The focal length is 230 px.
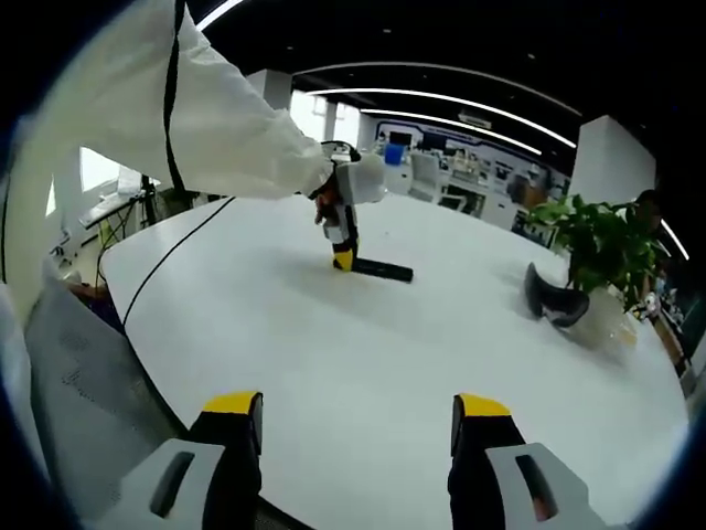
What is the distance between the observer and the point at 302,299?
347mm

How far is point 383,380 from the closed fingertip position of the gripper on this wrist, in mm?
130

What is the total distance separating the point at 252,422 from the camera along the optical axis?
0.255 ft

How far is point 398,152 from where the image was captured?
2.974 metres

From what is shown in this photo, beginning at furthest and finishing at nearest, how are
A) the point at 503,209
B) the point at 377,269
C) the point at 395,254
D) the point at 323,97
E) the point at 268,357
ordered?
1. the point at 323,97
2. the point at 503,209
3. the point at 395,254
4. the point at 377,269
5. the point at 268,357

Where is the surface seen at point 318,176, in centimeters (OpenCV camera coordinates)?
(-5.2, -15.4, 30.3)

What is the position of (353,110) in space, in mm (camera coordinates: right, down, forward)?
(-38, -4127, 4427)

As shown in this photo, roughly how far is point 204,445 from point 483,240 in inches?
33.53

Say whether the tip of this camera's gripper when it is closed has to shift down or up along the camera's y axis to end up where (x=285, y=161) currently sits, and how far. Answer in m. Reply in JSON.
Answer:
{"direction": "up", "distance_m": 0.207}

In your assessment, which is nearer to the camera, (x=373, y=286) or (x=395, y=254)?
(x=373, y=286)

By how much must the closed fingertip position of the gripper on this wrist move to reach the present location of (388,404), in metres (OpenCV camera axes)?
(0.024, 0.071, 0.092)

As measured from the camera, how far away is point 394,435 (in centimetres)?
19.0

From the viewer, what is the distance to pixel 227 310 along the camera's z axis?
30.2 cm

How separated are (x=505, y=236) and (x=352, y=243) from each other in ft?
2.524

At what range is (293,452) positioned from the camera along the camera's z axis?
0.539 ft

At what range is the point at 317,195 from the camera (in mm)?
341

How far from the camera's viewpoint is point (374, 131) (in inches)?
185.66

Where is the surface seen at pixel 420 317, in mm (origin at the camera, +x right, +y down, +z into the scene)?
(100, 51, 343)

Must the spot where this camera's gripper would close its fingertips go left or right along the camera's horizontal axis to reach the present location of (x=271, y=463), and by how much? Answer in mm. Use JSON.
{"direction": "left", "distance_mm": 84}

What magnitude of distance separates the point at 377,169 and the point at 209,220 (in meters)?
0.560

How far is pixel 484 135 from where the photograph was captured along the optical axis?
3810 mm

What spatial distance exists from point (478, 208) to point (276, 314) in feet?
8.578

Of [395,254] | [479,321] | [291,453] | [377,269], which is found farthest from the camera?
[395,254]

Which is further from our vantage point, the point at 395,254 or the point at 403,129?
the point at 403,129

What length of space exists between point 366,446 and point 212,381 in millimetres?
176

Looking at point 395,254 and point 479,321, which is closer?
point 479,321

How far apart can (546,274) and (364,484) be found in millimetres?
778
